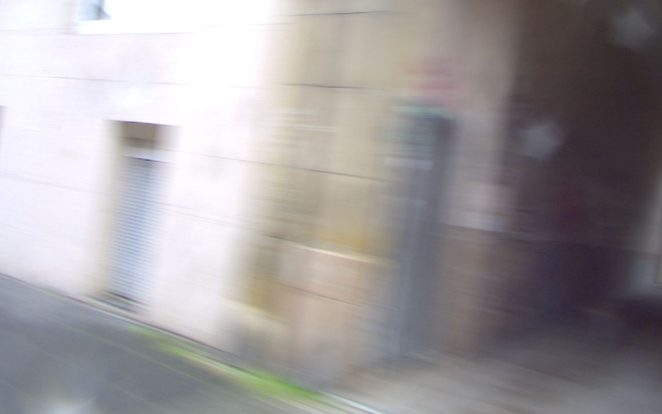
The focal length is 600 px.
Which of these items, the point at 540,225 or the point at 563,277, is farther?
the point at 563,277

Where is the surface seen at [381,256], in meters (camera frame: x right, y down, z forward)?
(0.40, 0.37, 4.76)

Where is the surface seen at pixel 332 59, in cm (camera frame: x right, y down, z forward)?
(2, -106, 459)

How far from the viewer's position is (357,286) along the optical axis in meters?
4.40

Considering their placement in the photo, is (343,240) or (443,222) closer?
(343,240)

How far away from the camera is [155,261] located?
602 cm

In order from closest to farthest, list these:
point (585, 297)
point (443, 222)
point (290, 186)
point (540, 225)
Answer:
1. point (290, 186)
2. point (443, 222)
3. point (540, 225)
4. point (585, 297)

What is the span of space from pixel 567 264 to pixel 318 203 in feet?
16.3

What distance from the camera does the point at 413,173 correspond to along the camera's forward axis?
479cm

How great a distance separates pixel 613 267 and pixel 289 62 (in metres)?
7.84

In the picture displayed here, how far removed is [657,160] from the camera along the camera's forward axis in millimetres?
12081

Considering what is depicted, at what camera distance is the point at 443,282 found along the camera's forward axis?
5337 mm

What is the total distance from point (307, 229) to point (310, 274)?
328 millimetres

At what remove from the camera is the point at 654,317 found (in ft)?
29.9

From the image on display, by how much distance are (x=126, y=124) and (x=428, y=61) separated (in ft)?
10.9

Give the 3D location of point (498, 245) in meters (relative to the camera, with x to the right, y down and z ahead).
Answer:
(1.74, 0.39, 6.09)

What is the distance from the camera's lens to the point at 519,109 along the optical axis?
6160 millimetres

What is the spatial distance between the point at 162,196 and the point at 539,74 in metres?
4.14

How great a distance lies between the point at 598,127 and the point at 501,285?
3549mm

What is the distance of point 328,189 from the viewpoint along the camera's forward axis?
4507 millimetres

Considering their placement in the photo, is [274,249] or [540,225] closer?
[274,249]

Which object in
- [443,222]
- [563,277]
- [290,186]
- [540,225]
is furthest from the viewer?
[563,277]

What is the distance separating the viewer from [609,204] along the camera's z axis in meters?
9.41
